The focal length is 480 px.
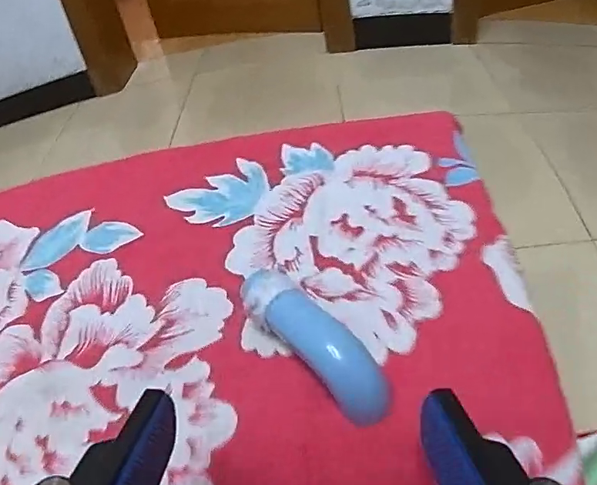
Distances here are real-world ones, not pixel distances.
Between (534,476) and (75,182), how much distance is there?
295 millimetres

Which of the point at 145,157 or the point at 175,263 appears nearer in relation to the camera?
the point at 175,263

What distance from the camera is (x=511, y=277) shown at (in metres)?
0.18

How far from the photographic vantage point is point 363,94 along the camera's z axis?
1.36 metres

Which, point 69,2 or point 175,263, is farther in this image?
point 69,2

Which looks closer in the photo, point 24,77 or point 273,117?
point 273,117

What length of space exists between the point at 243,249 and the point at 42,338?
0.349ft

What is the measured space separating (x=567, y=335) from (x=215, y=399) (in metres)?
0.77

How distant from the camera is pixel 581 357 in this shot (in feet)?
2.29

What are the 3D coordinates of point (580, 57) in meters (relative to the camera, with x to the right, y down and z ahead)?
(1.038, -0.705, 1.434)

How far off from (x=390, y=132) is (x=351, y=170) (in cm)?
4.1

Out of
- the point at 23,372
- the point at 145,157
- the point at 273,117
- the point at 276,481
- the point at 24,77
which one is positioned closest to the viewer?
the point at 276,481

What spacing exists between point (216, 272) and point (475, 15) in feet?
5.51

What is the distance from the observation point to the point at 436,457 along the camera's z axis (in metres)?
0.10

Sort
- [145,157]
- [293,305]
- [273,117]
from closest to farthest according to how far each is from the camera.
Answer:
1. [293,305]
2. [145,157]
3. [273,117]

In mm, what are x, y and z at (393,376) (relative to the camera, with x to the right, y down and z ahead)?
(34, 48, 163)

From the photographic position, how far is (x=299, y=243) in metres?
0.21

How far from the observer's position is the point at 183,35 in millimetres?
1929

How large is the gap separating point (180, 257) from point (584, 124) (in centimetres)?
132.7

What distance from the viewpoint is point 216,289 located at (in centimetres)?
20.4

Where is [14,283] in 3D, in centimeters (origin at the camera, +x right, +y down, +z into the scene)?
(-15.7, 2.0, 22.8)

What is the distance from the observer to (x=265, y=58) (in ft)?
5.36

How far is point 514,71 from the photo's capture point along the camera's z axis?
137.8 centimetres
